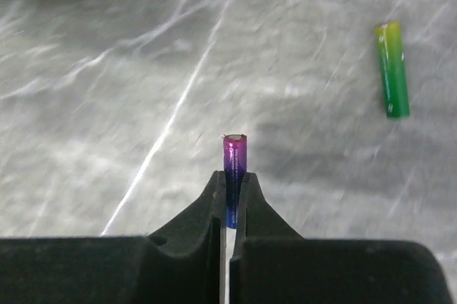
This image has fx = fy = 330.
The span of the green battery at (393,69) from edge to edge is 0.01 meters.
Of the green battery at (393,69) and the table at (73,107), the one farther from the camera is the table.
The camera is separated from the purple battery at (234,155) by 0.14 meters.
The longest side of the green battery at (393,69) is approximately 0.04 meters.
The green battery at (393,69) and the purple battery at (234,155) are 0.08 meters apart.
